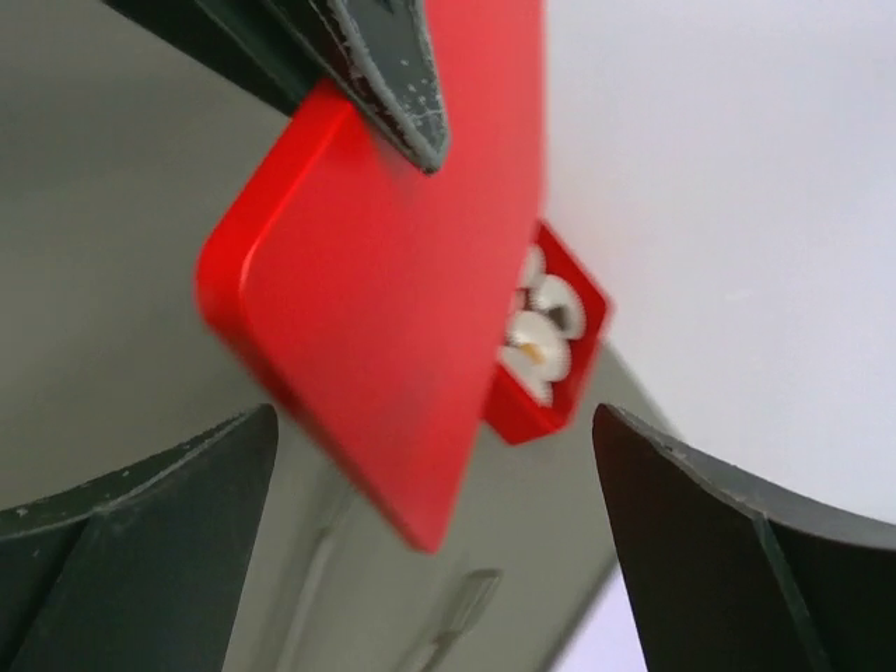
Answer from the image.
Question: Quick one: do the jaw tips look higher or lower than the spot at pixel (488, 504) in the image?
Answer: The jaw tips are higher in the image.

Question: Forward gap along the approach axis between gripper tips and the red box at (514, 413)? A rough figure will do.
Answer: Something like 0.18 m.

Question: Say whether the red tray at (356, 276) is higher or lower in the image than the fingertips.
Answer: The red tray at (356, 276) is higher in the image.

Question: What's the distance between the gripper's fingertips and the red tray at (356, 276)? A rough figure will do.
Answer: My estimate: 0.04 m.

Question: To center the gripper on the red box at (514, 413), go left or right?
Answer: Should be right.

